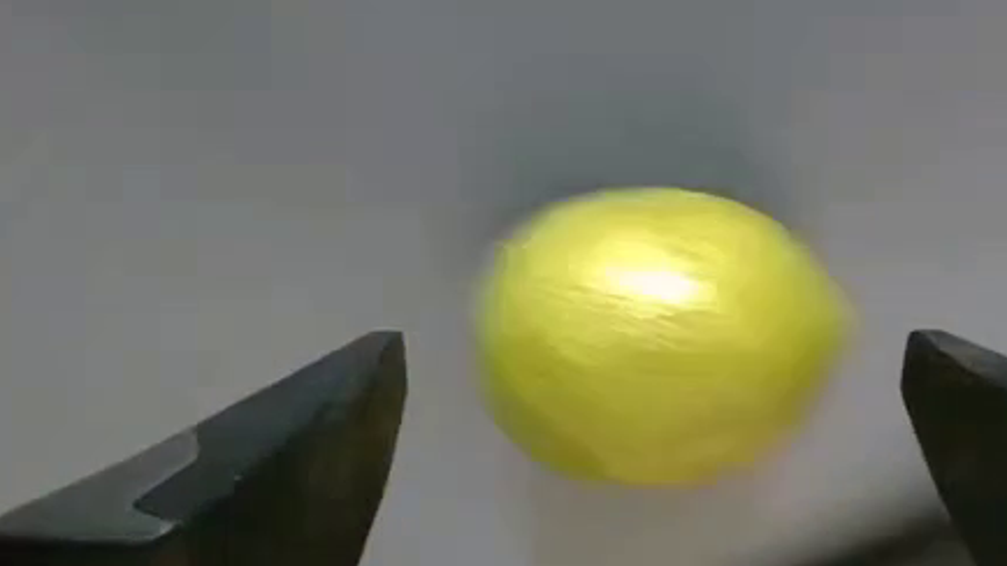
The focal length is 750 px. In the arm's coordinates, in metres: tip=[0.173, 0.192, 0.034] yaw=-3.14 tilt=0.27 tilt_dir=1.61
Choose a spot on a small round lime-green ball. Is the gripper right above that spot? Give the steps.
Small round lime-green ball: at (657, 330)
Where the gripper would land: (676, 356)
Error right in the image ≈ -0.003 m
Error up in the image ≈ 0.003 m
Image right, in the arm's axes = (cos(yaw), sin(yaw)) = (cos(-3.14), sin(-3.14)) = (-1.000, -0.002)
Image up, in the arm's axes = (-sin(yaw), cos(yaw)) = (0.002, -1.000)
Move = error right · image right + error up · image up = -0.003 · (-1.000, -0.002) + 0.003 · (0.002, -1.000) = (0.003, -0.003) m
Target = tip + move = (0.173, 0.192) + (0.003, -0.003) = (0.176, 0.189) m
Length of the move = √(0.003² + (-0.003)²) = 0.004 m
Lined up (within 0.02 m)? 0.004 < 0.02, so yes
